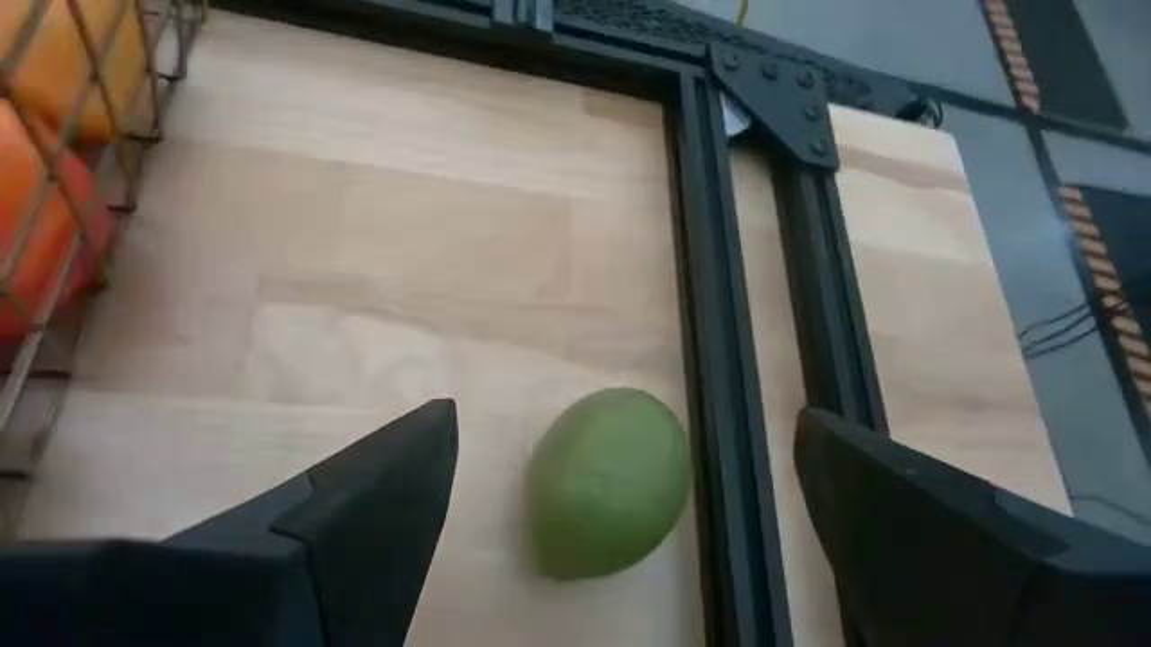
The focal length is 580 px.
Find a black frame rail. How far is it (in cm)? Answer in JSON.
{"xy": [722, 360], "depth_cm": 21.5}
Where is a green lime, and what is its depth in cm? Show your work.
Location: (608, 480)
Edge pixels: (608, 389), (608, 574)
Size in pixels = 574 - 389 = 185 px
Real size ≈ 5.4 cm
Depth = focal length × real size / size in pixels = 580 × 5.4 / 185 = 16.9 cm
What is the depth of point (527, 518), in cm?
18.9
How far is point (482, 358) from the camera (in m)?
0.21
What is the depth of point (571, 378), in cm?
21.2
